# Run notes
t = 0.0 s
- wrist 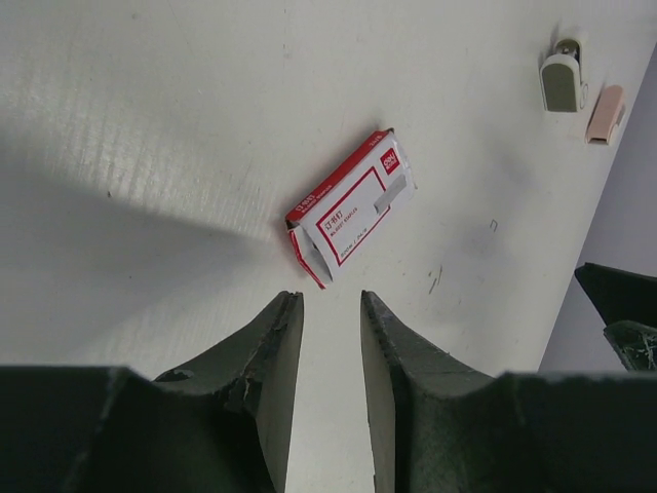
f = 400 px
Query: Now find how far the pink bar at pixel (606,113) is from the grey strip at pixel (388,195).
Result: about 42.8 cm
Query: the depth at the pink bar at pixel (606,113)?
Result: about 47.1 cm
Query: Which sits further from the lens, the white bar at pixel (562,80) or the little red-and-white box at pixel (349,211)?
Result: the white bar
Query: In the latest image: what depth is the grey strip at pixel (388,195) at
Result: about 19.6 cm
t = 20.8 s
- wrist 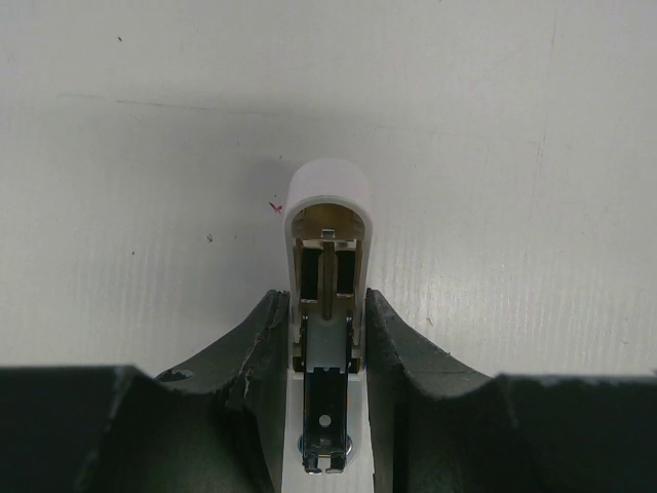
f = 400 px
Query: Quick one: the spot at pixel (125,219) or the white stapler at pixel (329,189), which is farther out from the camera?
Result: the spot at pixel (125,219)
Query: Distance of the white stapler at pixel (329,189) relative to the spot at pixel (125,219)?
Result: about 9.6 cm
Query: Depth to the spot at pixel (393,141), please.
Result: about 15.4 cm
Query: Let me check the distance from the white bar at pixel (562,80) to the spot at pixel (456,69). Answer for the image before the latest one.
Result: about 14.6 cm
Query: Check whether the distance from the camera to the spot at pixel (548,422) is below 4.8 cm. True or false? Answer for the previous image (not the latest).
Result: true
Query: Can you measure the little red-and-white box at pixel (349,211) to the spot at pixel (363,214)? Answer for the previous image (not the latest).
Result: about 0.9 cm
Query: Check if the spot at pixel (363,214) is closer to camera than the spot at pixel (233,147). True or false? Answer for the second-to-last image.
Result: false
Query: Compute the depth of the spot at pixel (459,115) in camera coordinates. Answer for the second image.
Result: about 15.6 cm
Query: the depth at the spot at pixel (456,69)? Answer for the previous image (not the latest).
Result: about 23.9 cm
